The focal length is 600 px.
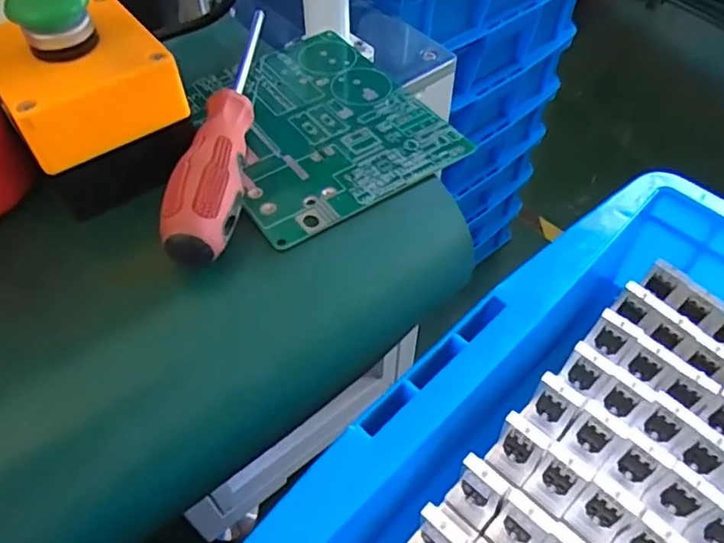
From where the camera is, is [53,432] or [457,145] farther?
[457,145]

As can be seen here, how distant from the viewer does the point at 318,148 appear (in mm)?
320

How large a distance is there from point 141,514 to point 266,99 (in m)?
0.227

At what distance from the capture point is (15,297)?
0.891ft

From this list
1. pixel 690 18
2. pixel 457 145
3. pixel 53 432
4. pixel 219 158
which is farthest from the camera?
pixel 690 18

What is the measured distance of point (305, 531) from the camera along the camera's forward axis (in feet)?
0.857

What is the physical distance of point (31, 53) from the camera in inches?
10.67

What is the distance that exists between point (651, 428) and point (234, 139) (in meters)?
0.285

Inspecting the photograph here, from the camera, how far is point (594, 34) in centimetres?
196.8

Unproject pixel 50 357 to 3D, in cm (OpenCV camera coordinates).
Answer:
(-13.3, 3.7, 25.6)

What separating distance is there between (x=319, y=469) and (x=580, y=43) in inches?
81.49

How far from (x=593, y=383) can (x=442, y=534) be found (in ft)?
0.453

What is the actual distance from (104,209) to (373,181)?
13.2 cm

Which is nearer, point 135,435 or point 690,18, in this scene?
point 135,435

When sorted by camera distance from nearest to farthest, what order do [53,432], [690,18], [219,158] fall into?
[53,432], [219,158], [690,18]

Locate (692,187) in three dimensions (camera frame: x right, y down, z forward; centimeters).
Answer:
(20.7, -5.2, 37.6)

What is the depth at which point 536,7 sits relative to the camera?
890 mm

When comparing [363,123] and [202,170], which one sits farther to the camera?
[363,123]

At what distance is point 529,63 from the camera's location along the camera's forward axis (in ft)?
3.229

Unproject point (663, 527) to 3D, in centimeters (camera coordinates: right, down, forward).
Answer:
(14.8, 12.6, 29.4)

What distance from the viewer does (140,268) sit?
11.09 inches

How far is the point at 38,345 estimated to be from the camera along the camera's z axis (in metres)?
0.258

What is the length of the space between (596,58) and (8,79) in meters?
1.934
